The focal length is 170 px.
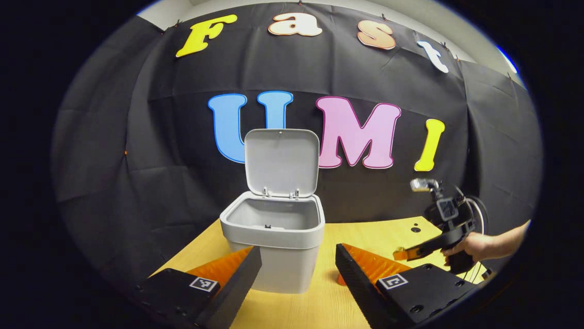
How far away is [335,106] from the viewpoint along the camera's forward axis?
1.845 feet

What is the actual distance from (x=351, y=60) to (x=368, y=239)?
86.0 cm

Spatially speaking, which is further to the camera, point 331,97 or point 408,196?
point 408,196

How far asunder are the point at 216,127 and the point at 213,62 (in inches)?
13.20

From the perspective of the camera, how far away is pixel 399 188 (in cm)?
68.5

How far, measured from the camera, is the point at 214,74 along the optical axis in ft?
1.754

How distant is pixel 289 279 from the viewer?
0.999ft

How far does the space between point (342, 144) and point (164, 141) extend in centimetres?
80.6

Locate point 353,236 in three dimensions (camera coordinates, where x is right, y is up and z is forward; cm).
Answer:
(27.3, -36.5, 63.7)

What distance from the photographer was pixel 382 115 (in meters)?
0.564

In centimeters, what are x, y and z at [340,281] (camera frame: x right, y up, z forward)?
(14.3, -39.9, 36.2)

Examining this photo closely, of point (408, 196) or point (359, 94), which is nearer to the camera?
point (359, 94)

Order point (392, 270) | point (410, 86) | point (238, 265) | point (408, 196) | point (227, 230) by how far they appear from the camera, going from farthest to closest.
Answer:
point (408, 196)
point (410, 86)
point (227, 230)
point (238, 265)
point (392, 270)

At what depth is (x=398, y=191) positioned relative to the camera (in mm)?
692

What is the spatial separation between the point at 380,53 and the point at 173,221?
56.42 inches

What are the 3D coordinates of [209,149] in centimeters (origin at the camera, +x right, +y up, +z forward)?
(-35.6, 7.6, 64.3)

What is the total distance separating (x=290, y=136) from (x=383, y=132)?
42.1 cm

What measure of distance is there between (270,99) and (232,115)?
0.534ft

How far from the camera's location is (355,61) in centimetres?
50.8

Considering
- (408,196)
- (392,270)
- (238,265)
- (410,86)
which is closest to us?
(392,270)

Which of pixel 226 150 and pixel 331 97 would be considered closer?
pixel 331 97

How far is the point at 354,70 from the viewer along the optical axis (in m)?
0.520

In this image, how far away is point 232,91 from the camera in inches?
22.07
